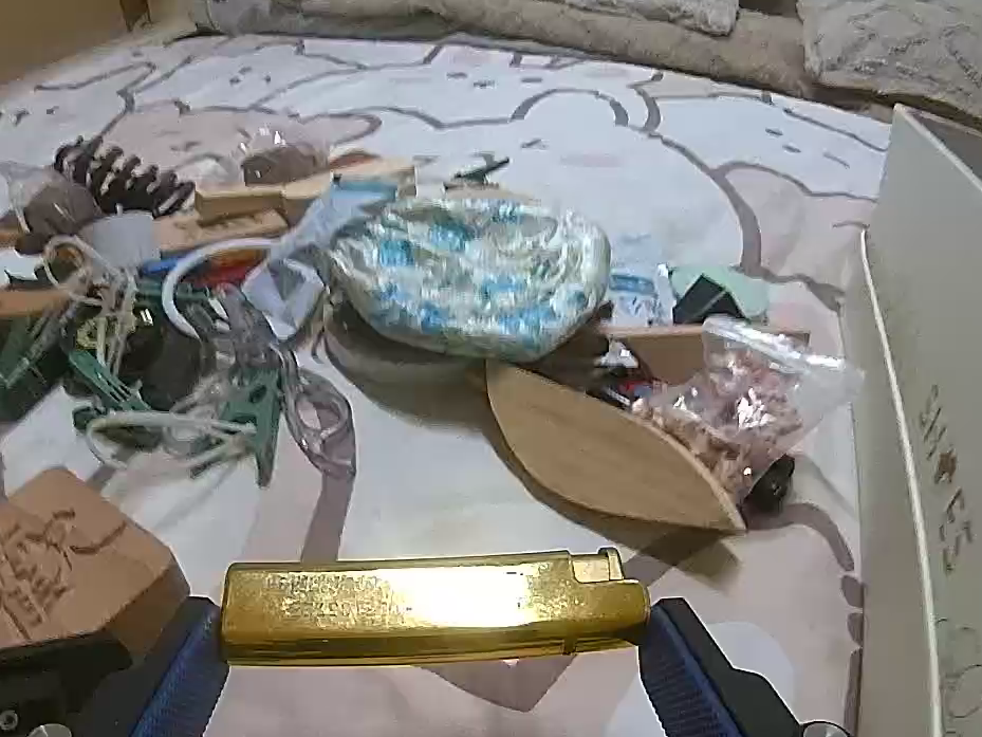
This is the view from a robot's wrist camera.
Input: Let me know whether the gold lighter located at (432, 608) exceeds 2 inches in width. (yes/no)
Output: no
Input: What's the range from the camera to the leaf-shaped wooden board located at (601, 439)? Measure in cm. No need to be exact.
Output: 20 centimetres
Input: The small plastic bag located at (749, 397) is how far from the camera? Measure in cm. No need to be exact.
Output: 20 centimetres
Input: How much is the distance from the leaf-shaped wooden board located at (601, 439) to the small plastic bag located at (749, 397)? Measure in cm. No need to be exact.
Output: 5 centimetres
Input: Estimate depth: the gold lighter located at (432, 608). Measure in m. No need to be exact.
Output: 0.11 metres
